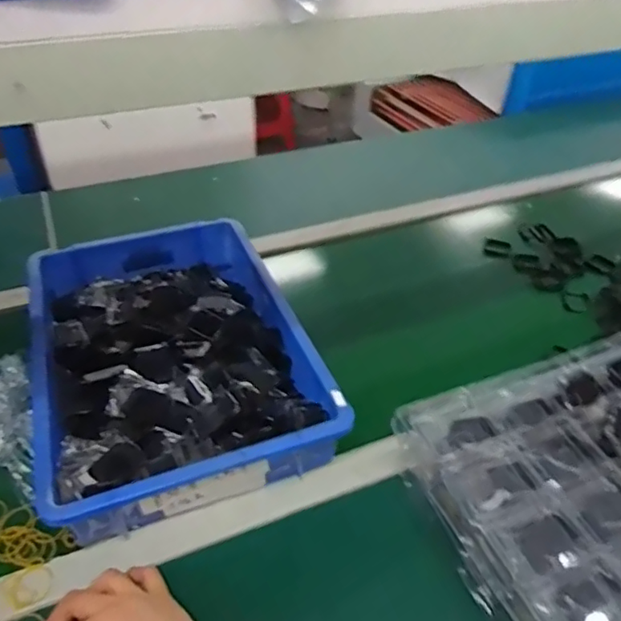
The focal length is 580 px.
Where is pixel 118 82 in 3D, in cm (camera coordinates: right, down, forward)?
(-10.5, -12.5, 31.7)

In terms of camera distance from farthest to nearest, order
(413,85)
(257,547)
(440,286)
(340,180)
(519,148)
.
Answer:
(413,85) → (519,148) → (340,180) → (440,286) → (257,547)

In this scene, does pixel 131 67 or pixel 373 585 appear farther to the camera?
pixel 373 585

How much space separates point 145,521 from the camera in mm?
549

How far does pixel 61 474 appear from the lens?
0.524 meters

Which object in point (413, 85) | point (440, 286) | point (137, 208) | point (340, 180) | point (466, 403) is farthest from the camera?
point (413, 85)

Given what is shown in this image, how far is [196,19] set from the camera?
0.315m

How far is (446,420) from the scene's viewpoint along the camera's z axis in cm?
57.5

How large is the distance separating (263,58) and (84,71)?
9.9 cm

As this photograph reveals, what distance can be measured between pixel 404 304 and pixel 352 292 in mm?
80

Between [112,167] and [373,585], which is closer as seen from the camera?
[373,585]

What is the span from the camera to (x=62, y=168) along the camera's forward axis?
1.420 meters

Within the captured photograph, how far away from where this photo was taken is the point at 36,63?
29.5 cm

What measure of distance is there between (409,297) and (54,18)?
0.639 meters

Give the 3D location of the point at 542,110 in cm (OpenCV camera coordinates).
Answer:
(59.8, -51.6, 149.2)

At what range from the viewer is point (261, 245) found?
0.938 metres

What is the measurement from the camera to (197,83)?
0.333 meters

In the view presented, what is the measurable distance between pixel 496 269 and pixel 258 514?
55.9cm

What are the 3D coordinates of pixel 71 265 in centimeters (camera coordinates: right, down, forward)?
(-33.8, -6.4, 82.0)

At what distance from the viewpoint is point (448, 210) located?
104.1 cm

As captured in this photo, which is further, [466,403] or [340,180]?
[340,180]

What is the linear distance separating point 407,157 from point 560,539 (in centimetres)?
92.8

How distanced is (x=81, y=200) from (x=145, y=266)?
29.2 cm
